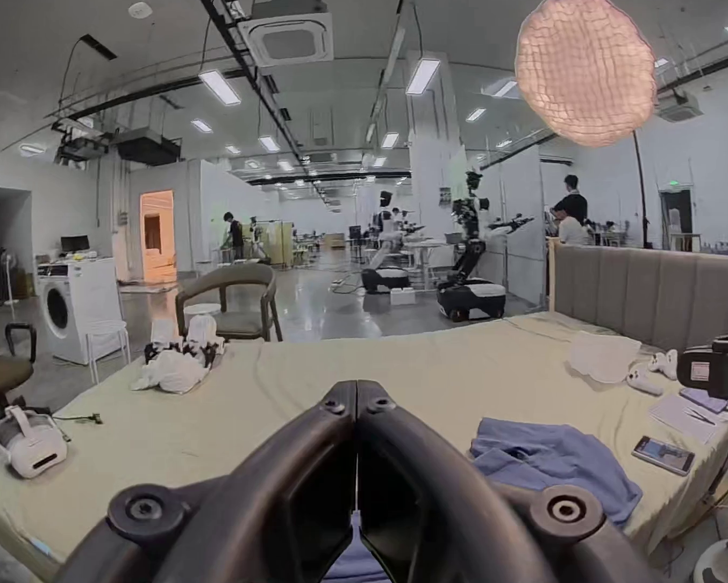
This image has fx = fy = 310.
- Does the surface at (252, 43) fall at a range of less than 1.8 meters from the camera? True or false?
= false
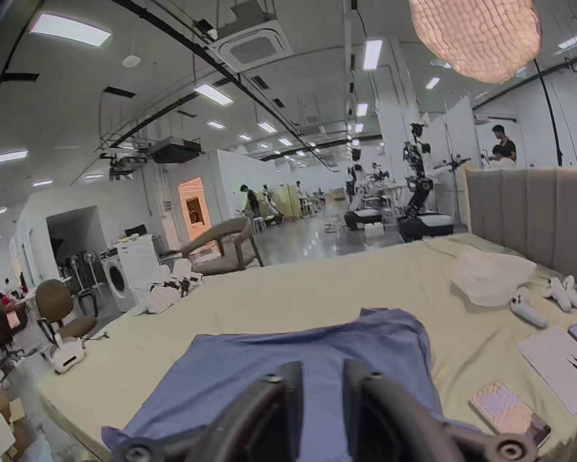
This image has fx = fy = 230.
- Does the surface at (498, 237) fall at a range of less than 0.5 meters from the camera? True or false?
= false
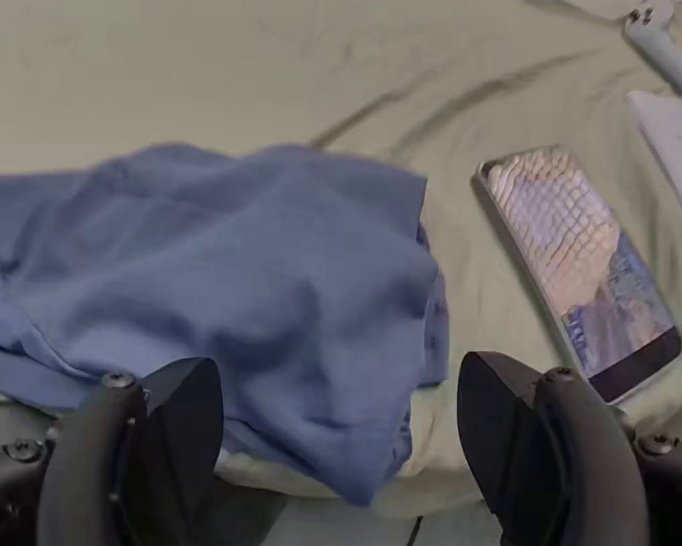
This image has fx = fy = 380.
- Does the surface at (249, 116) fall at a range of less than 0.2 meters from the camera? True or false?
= false
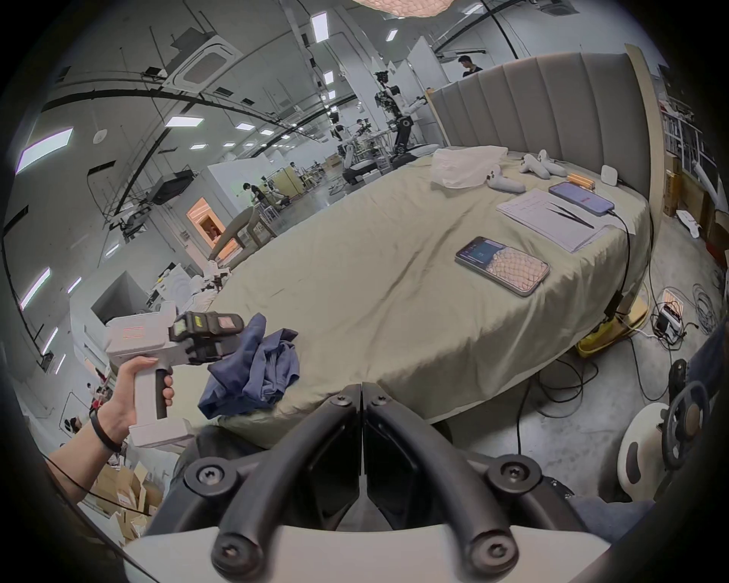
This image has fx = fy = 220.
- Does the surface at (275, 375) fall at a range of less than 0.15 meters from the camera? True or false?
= false
